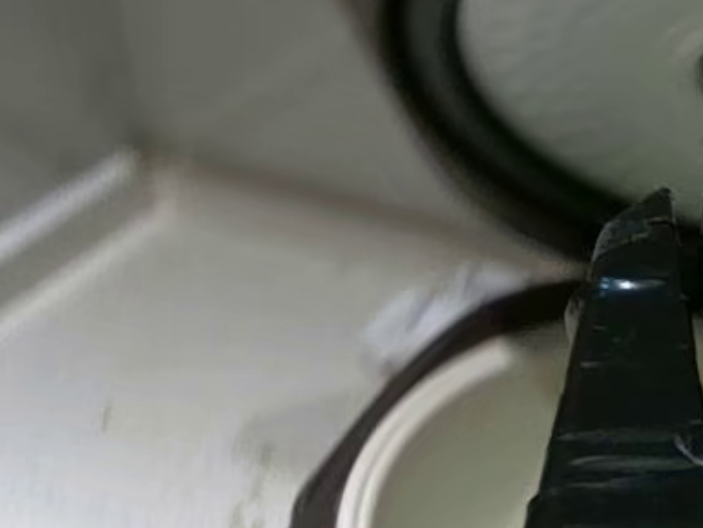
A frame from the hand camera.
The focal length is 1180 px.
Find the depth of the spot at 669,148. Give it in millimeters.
about 422 mm
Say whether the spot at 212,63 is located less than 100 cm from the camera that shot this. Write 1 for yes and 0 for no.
1
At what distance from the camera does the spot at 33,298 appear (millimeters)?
about 803 mm
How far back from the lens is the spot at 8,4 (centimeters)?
about 79.3 cm
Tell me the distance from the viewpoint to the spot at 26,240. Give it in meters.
about 0.834 m
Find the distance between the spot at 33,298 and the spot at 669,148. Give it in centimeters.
about 49.7 cm
